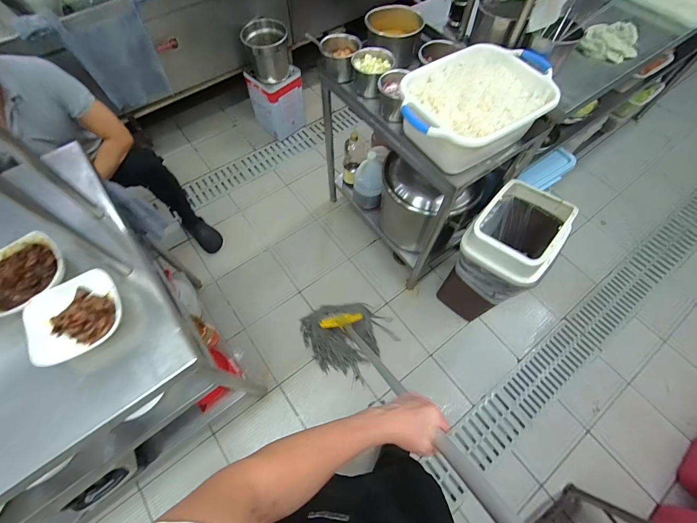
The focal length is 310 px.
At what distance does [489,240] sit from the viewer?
1013 mm

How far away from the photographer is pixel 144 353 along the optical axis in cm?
58.7

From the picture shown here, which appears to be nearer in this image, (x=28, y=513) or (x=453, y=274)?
(x=28, y=513)

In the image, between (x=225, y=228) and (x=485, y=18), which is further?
(x=225, y=228)

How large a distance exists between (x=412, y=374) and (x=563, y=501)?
705mm

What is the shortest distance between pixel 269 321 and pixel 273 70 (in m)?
1.349

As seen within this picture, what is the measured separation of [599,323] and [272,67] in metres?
2.164

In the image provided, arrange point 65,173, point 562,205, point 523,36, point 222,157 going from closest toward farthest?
1. point 65,173
2. point 523,36
3. point 562,205
4. point 222,157

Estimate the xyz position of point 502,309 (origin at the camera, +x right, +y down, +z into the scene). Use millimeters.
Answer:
(765, 240, 1549)

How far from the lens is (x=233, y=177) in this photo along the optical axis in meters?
1.933

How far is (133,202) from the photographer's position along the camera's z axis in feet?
3.087

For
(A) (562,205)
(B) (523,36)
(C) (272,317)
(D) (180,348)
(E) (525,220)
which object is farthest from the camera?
(C) (272,317)

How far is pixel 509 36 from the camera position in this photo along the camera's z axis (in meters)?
0.953

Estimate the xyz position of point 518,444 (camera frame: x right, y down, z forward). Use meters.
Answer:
(0.705, 0.759, 1.296)

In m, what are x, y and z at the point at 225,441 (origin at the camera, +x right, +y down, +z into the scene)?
(-0.513, 0.750, 1.298)

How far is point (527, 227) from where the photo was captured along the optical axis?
123.7cm

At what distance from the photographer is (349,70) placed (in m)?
1.083

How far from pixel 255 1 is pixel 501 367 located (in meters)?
2.198

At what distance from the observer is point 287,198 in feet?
6.060

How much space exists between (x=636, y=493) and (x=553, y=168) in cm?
135.7

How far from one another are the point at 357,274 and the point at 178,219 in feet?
3.485

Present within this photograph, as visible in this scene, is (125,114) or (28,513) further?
(125,114)

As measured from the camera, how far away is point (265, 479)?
1.149 ft
